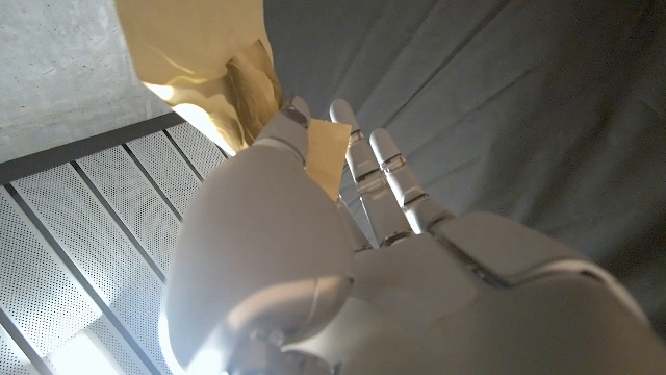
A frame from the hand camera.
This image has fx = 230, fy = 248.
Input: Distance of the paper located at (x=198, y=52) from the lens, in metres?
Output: Somewhere near 0.081 metres.
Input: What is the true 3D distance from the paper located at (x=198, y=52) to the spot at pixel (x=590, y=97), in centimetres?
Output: About 57.6 centimetres apart.
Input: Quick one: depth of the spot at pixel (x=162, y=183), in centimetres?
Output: I'd estimate 116.1 centimetres.
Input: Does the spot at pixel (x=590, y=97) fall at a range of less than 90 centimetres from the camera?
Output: yes
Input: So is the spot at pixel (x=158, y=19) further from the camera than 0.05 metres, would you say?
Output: yes
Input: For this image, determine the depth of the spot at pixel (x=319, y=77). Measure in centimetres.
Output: It's about 66.7 centimetres away.
